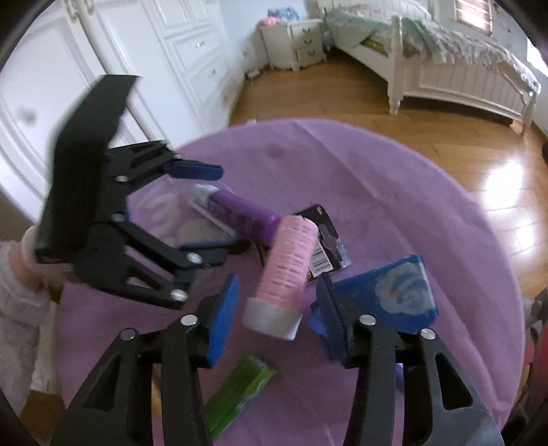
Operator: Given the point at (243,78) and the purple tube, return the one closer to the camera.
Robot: Should be the purple tube.
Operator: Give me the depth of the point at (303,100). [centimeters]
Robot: I'd say 138.7 cm.
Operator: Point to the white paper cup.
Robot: I can't tell, because I don't see any white paper cup.
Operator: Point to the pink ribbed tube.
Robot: (291,265)
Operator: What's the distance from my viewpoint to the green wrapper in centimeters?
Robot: About 10.0 cm.
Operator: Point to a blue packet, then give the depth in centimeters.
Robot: (394,288), 11.5 cm
